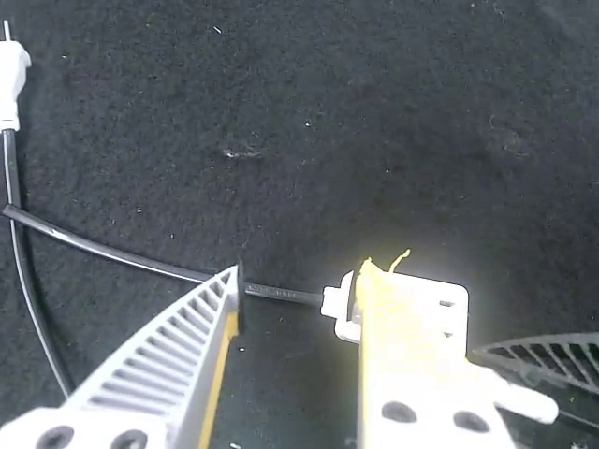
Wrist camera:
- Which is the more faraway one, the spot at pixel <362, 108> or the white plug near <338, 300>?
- the spot at pixel <362, 108>
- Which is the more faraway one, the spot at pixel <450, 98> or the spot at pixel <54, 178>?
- the spot at pixel <450, 98>
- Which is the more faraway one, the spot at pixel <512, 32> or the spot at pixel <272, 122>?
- the spot at pixel <512, 32>
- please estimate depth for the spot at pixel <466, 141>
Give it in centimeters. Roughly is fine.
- It's roughly 21 centimetres from the lens.
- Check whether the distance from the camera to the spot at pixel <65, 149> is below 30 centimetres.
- yes
